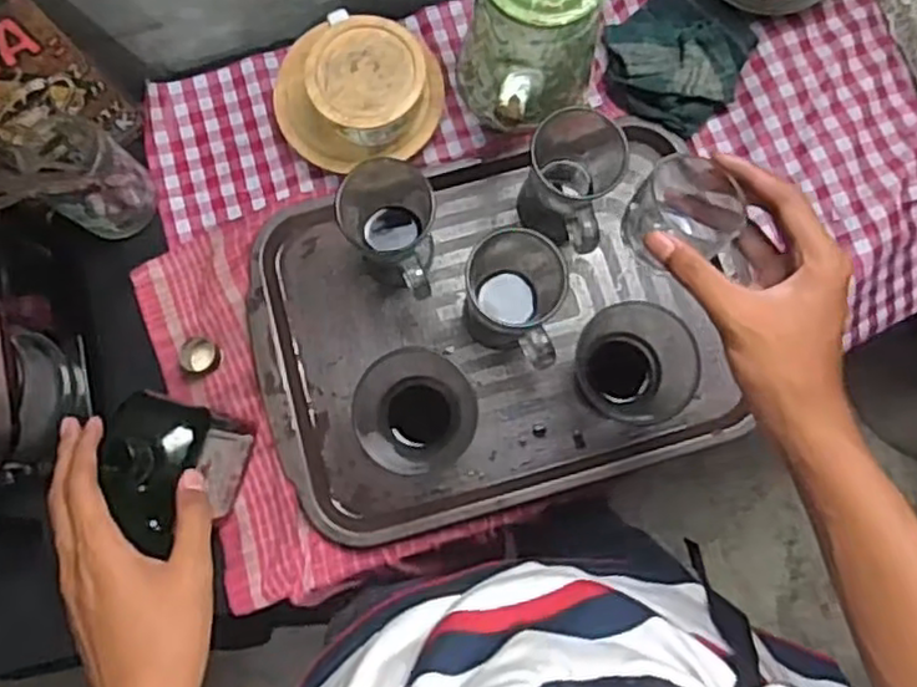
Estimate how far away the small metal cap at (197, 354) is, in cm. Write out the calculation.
Opposite edges: (178, 357), (221, 357)
True span ≈ 3.9 cm
Apparent span = 221 - 178 = 43 px
Focal length ≈ 810 px
Distance from the camera = focal length · true span / apparent span = 810 · 3.9 / 43 = 73.5 cm
